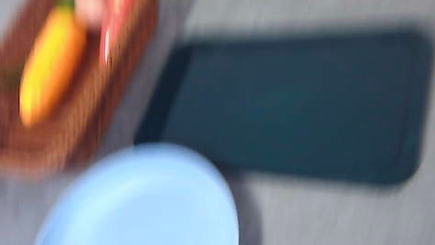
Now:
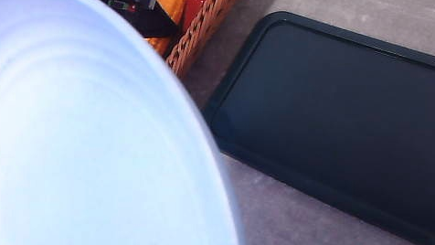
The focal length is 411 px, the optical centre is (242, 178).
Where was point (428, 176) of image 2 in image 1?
[354, 122]
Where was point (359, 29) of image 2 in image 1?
[264, 20]
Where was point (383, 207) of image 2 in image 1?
[320, 161]
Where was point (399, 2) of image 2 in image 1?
out of view
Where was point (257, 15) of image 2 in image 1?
[172, 36]
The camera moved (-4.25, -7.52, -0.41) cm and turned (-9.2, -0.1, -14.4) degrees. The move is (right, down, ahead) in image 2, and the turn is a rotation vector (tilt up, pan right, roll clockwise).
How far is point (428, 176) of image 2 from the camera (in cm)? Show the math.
Match in image 1: (354, 122)
Lens distortion: small
Corrected for the turn = (354, 122) rotated by (9.2, 0.1, 14.4) degrees = (377, 85)
Parallax in y = 85 - 176 = -91 px
Pixels from centre = 85 - 178 = -93 px
Depth = (focal length * move down - pixels from centre * move ahead) / parallax = (411 * (-7.52) - (-93) * (-0.41)) / (-91) = (-3090.72 - 38.13) / (-91) = -3128.85 / (-91) = 34.4 cm
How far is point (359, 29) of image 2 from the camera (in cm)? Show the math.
Match in image 1: (264, 20)
Lens distortion: small
Corrected for the turn = (264, 20) rotated by (9.2, 0.1, 14.4) degrees = (317, -49)
Parallax in y = -49 - 29 = -78 px
Pixels from centre = -49 - 178 = -227 px
Depth = (focal length * move down - pixels from centre * move ahead) / parallax = (411 * (-7.52) - (-227) * (-0.41)) / (-78) = (-3090.72 - 93.07) / (-78) = -3183.79 / (-78) = 40.8 cm
